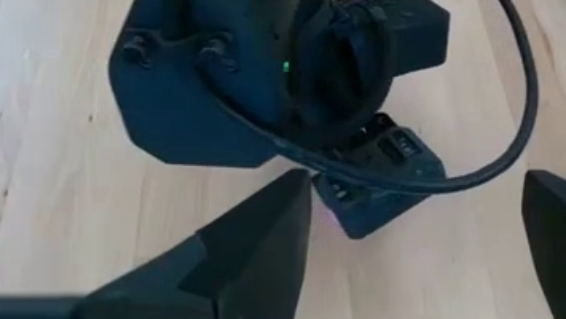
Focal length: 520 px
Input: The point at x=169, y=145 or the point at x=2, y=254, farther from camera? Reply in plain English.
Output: I think the point at x=2, y=254.
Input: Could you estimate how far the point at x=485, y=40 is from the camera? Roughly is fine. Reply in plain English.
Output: It's roughly 17 in from the lens.
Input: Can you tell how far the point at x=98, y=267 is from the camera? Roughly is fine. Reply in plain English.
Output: It's roughly 15 in from the lens.
